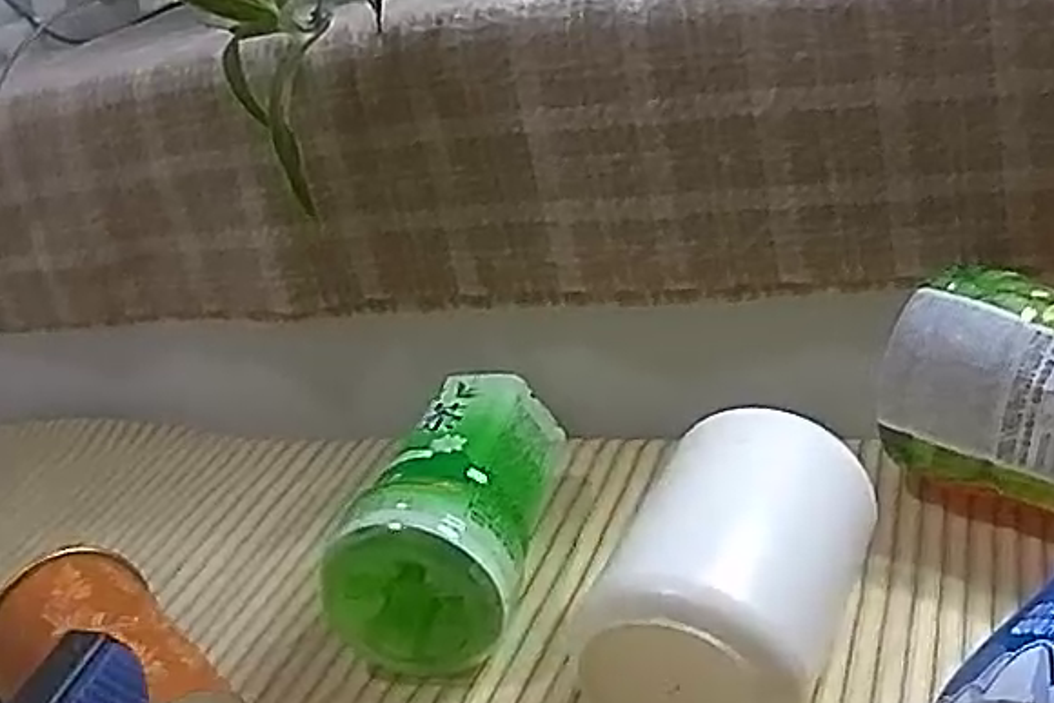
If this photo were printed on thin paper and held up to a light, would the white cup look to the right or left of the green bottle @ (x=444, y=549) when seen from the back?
left
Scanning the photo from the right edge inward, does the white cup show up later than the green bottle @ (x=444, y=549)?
no
